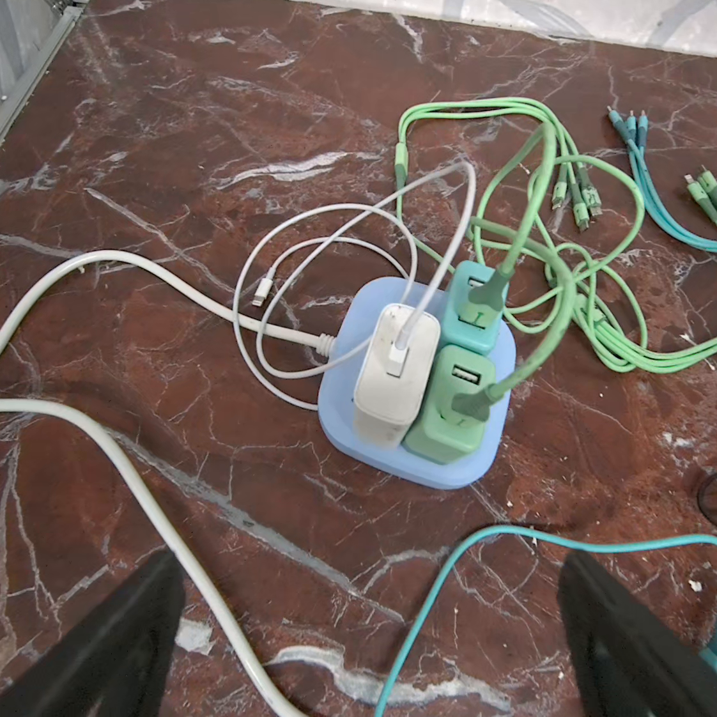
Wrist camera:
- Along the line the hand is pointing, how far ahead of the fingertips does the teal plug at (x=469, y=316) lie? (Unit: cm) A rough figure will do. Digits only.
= 11
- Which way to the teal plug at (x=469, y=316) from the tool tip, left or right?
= right
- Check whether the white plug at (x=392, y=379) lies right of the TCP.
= Yes.
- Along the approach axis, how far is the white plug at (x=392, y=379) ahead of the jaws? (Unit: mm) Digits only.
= 81
